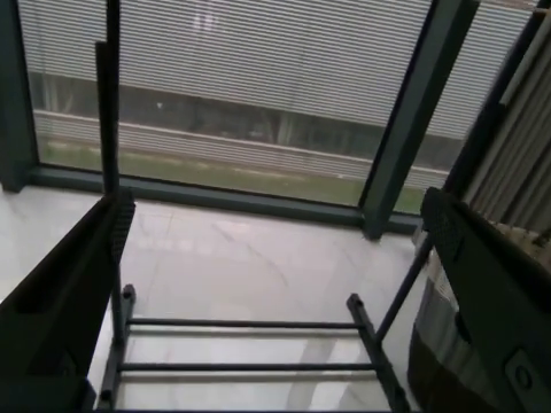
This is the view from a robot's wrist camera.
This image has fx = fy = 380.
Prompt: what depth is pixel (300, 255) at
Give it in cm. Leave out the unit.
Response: 141.5

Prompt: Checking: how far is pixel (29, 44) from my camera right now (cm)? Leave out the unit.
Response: 127.5

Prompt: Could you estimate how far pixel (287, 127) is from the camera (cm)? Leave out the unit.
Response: 152.7

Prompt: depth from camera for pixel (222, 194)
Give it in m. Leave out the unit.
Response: 1.560

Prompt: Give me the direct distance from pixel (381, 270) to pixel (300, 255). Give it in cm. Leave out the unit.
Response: 31.7

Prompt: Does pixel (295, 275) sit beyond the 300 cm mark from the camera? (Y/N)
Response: N

